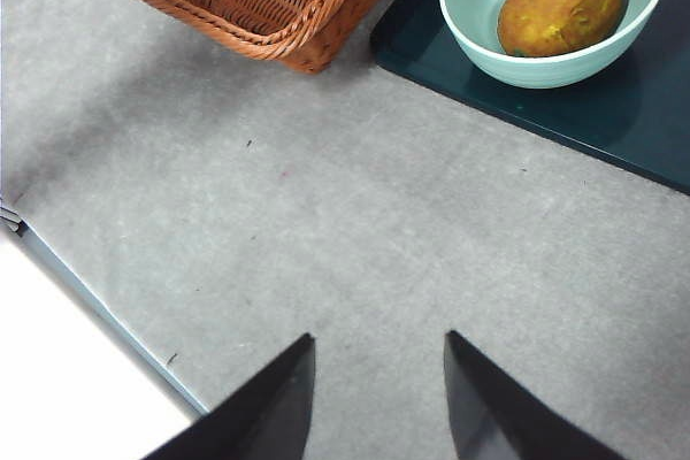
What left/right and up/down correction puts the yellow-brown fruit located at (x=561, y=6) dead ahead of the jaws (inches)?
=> right 4.0 inches, up 3.2 inches
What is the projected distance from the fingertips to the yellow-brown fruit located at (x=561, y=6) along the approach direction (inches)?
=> 8.1 inches
